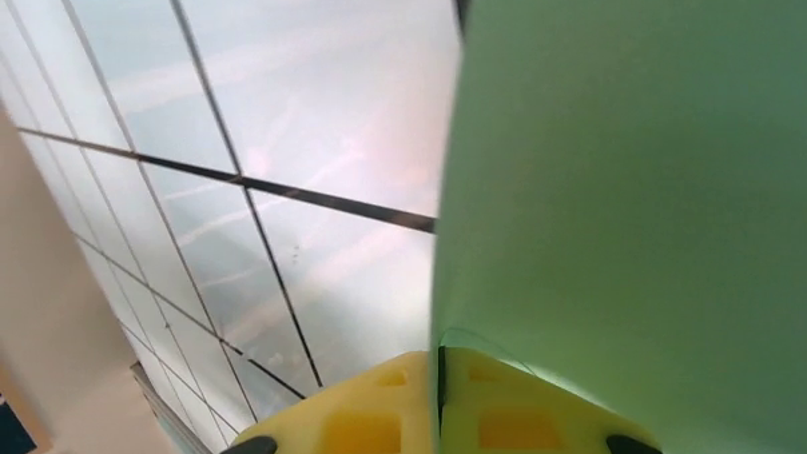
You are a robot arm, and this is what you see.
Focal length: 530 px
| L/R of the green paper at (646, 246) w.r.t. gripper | right |
